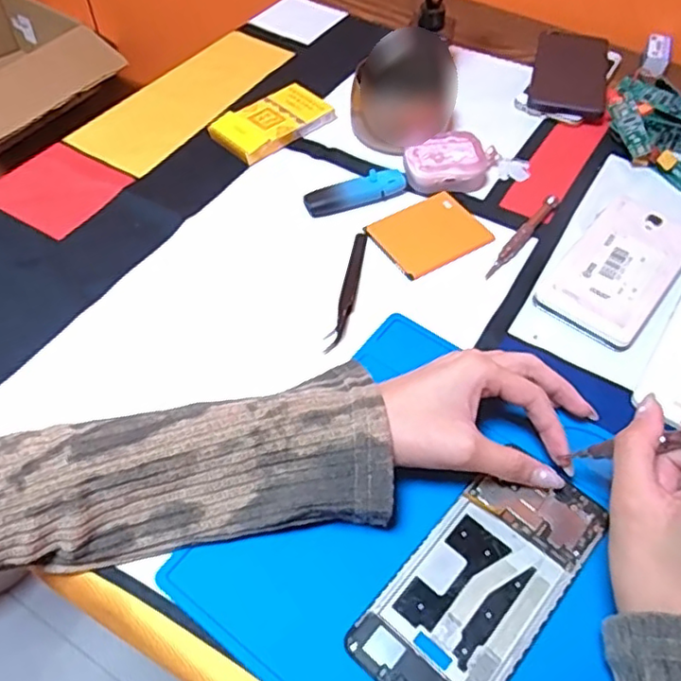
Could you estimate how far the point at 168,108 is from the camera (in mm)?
597

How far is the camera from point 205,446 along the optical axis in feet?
1.064

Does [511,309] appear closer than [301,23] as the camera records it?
Yes

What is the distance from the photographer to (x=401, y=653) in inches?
12.00

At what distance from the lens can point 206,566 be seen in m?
0.339

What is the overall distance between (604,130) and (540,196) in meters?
0.111

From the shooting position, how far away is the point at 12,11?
113.6 cm

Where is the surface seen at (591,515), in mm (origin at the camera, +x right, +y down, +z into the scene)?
(140, 97, 349)

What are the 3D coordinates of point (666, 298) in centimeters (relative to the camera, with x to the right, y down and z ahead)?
(23.0, -3.0, 44.2)

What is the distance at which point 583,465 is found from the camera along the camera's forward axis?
0.368m

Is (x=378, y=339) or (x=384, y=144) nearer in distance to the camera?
(x=378, y=339)

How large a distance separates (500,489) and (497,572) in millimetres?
46

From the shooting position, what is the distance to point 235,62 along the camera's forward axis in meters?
0.635

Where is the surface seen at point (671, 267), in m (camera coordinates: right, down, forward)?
(0.242, -0.054, 0.459)

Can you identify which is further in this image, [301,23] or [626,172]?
[301,23]

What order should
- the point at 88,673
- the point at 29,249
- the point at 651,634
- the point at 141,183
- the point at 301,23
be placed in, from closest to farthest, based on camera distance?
the point at 651,634 < the point at 29,249 < the point at 141,183 < the point at 301,23 < the point at 88,673

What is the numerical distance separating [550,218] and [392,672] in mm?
357

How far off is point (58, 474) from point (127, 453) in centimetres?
3.4

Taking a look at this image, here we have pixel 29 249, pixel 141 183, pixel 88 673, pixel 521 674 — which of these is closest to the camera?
pixel 521 674

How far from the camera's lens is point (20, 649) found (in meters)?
0.998

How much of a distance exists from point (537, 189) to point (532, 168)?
2.5cm

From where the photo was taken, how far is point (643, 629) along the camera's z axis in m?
0.266
